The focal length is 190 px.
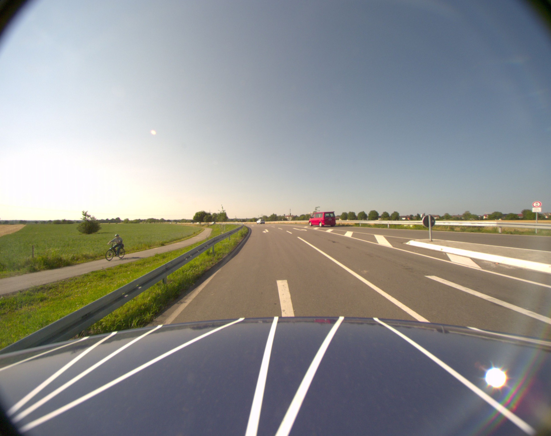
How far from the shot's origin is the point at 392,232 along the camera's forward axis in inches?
626

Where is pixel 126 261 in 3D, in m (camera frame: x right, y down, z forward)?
(-9.69, 2.70, 12.52)

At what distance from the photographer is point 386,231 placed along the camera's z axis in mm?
17357

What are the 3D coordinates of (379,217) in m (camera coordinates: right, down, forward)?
(22.43, -0.65, 42.00)

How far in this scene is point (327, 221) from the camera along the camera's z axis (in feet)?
77.5

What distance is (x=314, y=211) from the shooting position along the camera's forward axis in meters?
46.3

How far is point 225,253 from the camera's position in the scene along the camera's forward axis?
8.99 m

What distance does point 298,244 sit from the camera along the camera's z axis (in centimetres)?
1156

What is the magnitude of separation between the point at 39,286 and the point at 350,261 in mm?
11632

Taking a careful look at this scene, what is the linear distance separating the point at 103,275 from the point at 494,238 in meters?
20.3

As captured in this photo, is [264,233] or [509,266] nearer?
[509,266]

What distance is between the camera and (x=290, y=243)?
11981 millimetres

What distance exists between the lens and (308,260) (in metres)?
7.37

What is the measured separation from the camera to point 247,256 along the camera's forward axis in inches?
341

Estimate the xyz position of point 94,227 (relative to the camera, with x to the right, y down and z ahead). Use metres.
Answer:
(-51.19, 2.09, 54.40)

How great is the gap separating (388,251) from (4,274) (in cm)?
1810

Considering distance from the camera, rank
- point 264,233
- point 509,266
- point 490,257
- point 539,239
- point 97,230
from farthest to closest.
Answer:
point 97,230
point 264,233
point 539,239
point 490,257
point 509,266

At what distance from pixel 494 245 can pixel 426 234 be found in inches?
215

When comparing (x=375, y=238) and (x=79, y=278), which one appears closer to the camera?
(x=79, y=278)

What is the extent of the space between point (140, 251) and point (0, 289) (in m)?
11.4

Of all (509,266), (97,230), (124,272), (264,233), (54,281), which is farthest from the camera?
(97,230)

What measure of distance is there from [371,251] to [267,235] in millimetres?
9696
